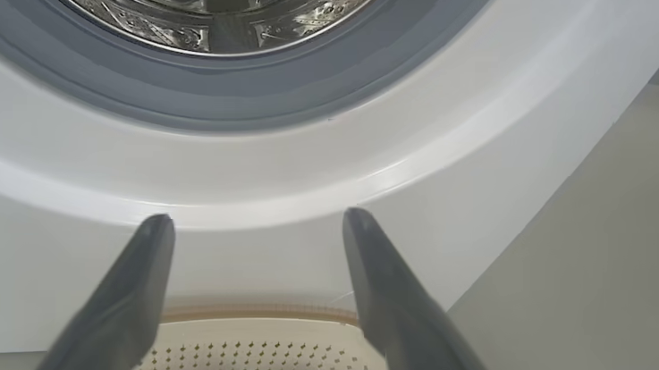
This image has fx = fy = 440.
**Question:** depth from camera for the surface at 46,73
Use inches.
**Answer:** 9.0 in

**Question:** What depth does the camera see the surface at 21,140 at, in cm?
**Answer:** 25.2 cm

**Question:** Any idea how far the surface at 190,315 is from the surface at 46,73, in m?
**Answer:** 0.227 m

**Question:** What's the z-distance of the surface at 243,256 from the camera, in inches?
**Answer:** 14.3 in

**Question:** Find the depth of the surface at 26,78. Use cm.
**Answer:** 22.7 cm

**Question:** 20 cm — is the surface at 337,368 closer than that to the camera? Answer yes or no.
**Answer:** no

